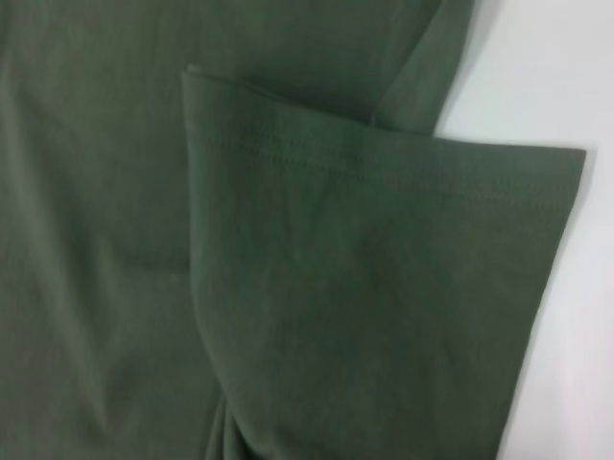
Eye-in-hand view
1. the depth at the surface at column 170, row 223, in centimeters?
About 24.9 centimeters
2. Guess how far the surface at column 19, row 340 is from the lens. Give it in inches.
About 10.6 inches
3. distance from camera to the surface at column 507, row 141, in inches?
About 8.1 inches
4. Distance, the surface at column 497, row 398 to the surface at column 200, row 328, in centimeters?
About 10.8 centimeters
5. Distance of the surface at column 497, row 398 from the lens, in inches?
About 7.5 inches
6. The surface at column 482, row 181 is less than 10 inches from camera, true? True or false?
True
